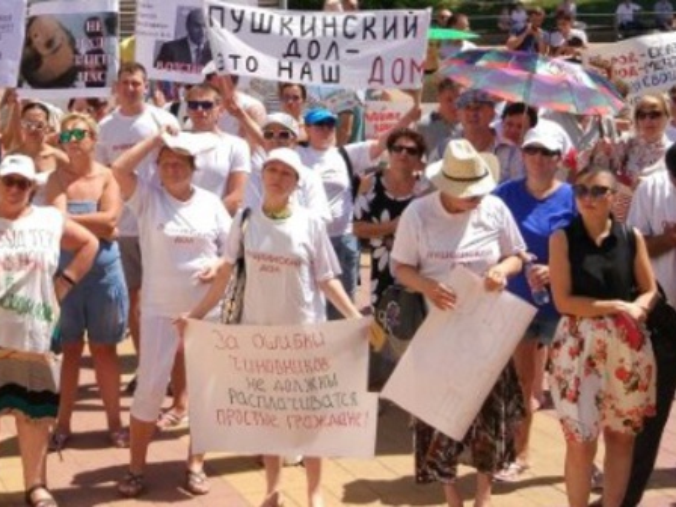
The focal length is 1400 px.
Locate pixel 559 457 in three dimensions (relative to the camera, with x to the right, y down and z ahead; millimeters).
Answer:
(1195, 1105, 7549)

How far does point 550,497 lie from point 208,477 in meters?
1.77

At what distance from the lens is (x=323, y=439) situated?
649 cm

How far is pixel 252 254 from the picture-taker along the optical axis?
6436mm

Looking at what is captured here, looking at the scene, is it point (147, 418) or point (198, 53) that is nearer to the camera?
point (147, 418)

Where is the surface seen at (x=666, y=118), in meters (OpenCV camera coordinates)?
(1.80, -0.74, 7.65)

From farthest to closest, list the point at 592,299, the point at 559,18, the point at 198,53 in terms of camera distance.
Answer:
the point at 559,18 > the point at 198,53 > the point at 592,299

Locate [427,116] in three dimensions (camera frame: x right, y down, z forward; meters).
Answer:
(0.58, -0.89, 9.09)

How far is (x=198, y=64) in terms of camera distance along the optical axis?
32.4 feet

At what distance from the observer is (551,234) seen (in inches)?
257

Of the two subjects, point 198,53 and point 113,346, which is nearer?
point 113,346

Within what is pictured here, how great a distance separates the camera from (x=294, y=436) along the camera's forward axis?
6.50 metres

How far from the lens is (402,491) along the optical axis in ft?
23.2

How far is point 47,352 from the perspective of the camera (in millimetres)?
6556

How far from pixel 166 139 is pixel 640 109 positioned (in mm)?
2643

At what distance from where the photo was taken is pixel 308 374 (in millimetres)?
6477

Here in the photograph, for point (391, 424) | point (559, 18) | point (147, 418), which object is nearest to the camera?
point (147, 418)

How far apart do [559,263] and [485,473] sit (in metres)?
1.06

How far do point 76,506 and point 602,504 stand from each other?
8.35 ft

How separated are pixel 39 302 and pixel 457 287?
192 centimetres

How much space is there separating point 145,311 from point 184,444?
1.15 metres

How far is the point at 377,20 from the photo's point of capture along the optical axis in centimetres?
857
